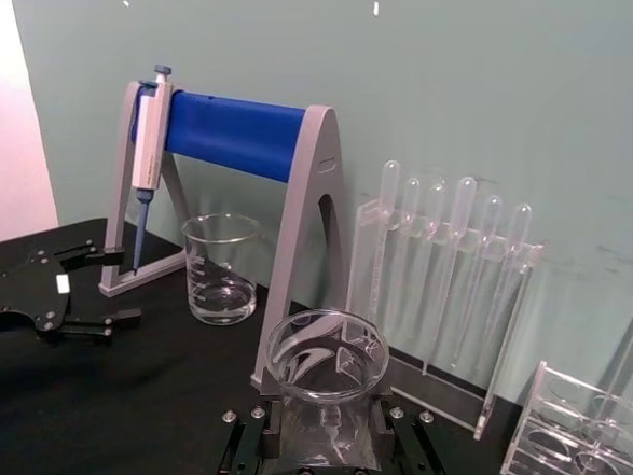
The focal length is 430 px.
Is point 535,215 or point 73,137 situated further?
point 73,137

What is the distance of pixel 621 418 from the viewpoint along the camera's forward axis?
36.8 cm

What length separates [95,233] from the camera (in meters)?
0.740

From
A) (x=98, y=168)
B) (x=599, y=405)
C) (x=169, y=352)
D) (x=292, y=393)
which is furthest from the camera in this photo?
(x=98, y=168)

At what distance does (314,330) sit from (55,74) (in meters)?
0.885

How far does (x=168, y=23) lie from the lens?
0.578 m

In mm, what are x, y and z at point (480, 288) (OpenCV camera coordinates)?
(163, 51, 425)

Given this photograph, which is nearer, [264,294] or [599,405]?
[599,405]

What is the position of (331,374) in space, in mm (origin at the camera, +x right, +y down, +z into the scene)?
(6, 55, 169)

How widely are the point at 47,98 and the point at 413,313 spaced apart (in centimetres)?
84.3

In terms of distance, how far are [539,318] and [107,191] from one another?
0.766 meters

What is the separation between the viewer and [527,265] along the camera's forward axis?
335 millimetres

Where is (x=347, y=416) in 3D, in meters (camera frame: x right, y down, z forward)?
(0.010, 0.060, 0.141)

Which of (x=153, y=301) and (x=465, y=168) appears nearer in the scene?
(x=465, y=168)

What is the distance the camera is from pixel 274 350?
0.517ft

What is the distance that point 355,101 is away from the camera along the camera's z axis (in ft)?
1.474

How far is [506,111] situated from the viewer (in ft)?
1.203

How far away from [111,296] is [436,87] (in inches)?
18.51

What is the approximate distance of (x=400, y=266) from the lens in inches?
18.65

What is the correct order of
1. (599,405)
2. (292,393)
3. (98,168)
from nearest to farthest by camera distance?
(292,393) < (599,405) < (98,168)

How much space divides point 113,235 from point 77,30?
42.6 cm

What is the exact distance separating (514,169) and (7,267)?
673 mm

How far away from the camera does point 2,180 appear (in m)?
0.895
